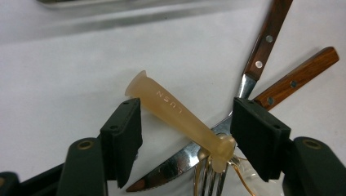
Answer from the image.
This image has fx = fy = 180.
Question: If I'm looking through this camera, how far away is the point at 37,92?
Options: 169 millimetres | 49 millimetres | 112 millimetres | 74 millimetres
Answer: 112 millimetres

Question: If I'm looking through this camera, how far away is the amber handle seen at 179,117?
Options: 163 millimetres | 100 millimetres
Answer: 100 millimetres

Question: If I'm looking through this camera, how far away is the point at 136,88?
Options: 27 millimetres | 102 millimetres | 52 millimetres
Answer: 102 millimetres

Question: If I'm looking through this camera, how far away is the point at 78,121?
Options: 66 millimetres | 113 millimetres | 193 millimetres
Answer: 113 millimetres

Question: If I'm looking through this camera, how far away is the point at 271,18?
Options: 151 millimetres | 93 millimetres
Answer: 151 millimetres

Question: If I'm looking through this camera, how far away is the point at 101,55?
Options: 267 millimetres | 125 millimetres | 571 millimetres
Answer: 125 millimetres

